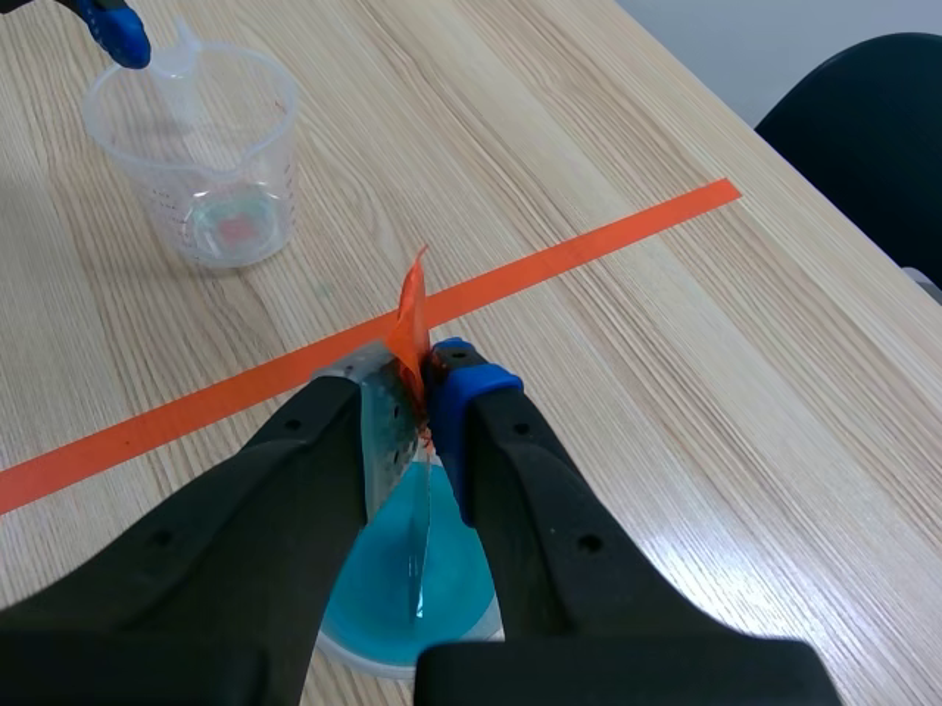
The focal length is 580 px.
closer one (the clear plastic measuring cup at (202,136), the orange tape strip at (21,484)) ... the orange tape strip
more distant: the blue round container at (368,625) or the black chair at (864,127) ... the black chair
